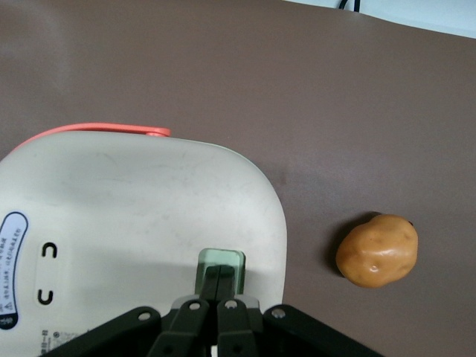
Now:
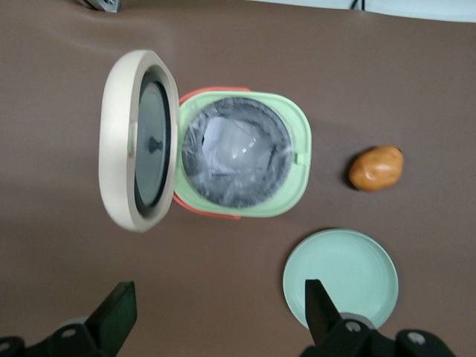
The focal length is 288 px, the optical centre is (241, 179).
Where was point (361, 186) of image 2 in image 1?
[356, 280]
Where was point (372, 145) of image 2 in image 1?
[369, 211]
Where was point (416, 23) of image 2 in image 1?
[428, 37]
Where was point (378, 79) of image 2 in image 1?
[377, 112]
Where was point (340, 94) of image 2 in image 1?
[322, 132]
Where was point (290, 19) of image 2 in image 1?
[250, 15]
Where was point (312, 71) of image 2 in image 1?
[281, 94]
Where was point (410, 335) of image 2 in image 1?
on the gripper
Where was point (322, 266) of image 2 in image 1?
out of view
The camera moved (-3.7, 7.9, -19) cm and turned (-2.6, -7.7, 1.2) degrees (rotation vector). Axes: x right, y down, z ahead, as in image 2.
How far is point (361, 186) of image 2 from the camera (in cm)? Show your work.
In image 1: (356, 280)
Lens distortion: small
Corrected for the turn = (356, 280) rotated by (2.6, 7.7, -1.2) degrees = (404, 269)
Disparity in y = 269 − 186 = 83 px
Pixels from centre = 269 − 179 = 90 px
Depth = (focal length × move down − pixels from centre × move ahead) ÷ disparity = (288 × 7.9 − 90 × (-19)) ÷ 83 = (2275.2 − (-1710)) ÷ 83 = 3985.2 ÷ 83 = 48.0 cm
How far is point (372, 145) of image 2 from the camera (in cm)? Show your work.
In image 1: (369, 211)
Lens distortion: small
Corrected for the turn = (369, 211) rotated by (2.6, 7.7, -1.2) degrees = (419, 196)
Disparity in y = 196 − 145 = 51 px
Pixels from centre = 196 − 179 = 17 px
Depth = (focal length × move down − pixels from centre × move ahead) ÷ disparity = (288 × 7.9 − 17 × (-19)) ÷ 51 = (2275.2 − (-323)) ÷ 51 = 2598.2 ÷ 51 = 50.9 cm
